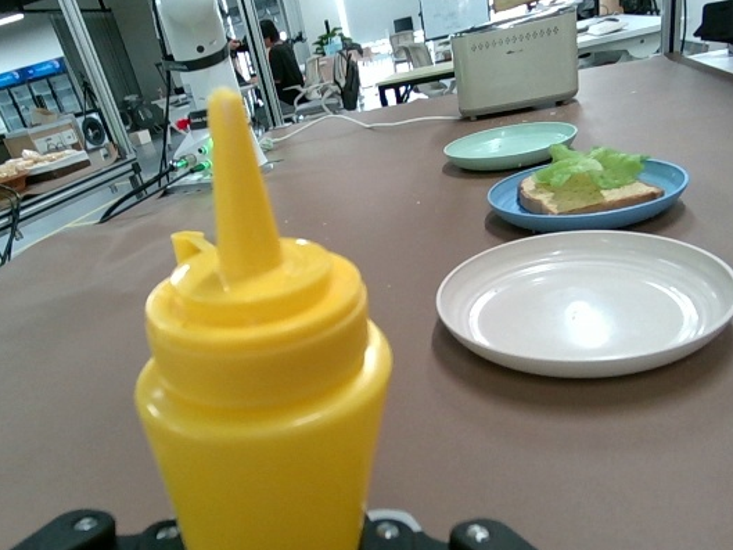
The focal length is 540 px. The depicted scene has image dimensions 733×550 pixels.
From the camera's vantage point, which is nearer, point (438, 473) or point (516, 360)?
point (438, 473)

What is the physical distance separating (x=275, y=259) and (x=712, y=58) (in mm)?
1559

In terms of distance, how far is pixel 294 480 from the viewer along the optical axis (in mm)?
84

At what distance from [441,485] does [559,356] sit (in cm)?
12.7

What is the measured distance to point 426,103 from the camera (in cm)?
157.1

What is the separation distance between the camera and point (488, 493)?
0.265m

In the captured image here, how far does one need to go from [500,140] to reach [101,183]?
1517mm

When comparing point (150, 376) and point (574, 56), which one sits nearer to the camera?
point (150, 376)

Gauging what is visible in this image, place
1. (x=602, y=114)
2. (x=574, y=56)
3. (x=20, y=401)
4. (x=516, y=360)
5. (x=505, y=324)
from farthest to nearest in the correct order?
(x=574, y=56) → (x=602, y=114) → (x=20, y=401) → (x=505, y=324) → (x=516, y=360)

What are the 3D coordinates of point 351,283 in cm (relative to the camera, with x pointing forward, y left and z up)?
(8.7, 0.3, -0.1)

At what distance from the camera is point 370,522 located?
0.364 feet

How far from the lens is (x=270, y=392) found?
0.079m

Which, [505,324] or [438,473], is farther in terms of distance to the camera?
[505,324]

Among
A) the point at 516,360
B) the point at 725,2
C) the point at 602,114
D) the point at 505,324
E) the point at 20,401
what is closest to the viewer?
the point at 516,360

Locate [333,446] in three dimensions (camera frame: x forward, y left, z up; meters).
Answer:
(0.085, 0.005, -0.028)

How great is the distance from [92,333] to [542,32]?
1022 millimetres

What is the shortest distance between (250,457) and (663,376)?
1.022 ft

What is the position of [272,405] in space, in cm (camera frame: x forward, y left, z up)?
(7.9, 1.4, -2.0)

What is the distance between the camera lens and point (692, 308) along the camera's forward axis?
36.7cm

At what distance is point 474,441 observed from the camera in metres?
0.301

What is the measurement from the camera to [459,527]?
105 millimetres

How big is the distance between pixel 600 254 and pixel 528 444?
0.225 m

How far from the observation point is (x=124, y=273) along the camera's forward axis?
0.692 metres
